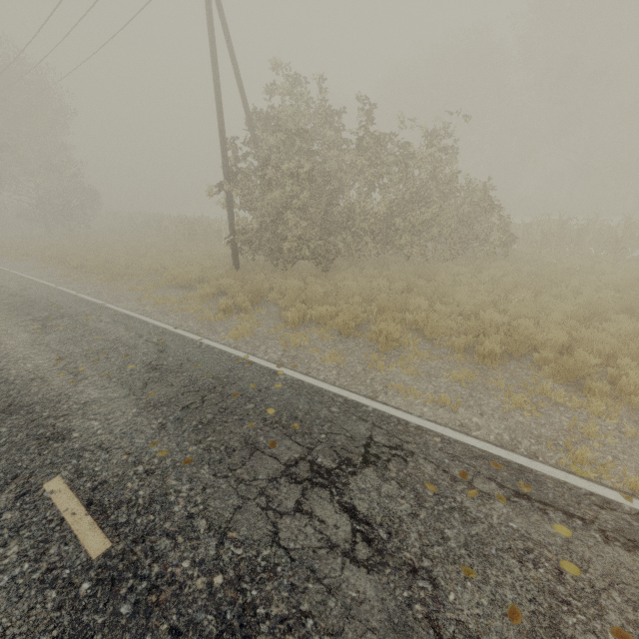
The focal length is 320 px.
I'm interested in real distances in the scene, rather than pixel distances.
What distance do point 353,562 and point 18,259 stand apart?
26.1m

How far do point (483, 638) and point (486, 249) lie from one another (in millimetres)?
12906

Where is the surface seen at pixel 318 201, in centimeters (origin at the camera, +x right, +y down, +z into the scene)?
(-6, -441, 1192)

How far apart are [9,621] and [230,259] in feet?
47.8

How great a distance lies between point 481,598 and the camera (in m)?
2.70

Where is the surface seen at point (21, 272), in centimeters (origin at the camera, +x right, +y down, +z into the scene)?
(-1558, -248, 1670)

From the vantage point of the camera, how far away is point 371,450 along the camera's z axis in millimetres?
4277

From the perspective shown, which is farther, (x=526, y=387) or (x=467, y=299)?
(x=467, y=299)

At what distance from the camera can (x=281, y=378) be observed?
6051 mm

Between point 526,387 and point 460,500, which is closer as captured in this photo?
point 460,500

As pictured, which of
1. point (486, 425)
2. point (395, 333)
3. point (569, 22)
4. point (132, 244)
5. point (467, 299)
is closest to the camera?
point (486, 425)

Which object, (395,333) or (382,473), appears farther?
(395,333)

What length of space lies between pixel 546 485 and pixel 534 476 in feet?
0.47

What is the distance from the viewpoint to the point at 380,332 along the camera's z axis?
299 inches

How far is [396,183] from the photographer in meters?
11.9

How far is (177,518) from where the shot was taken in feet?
11.4

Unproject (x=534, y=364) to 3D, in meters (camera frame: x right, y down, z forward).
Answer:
(4.30, 0.91, 6.39)

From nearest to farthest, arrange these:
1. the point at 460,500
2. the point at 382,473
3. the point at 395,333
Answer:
the point at 460,500, the point at 382,473, the point at 395,333

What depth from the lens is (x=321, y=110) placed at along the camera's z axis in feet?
40.5

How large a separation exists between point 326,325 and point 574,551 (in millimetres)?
6143

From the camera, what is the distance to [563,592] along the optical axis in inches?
107

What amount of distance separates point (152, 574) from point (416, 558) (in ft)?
8.10

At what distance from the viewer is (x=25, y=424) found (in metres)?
5.02
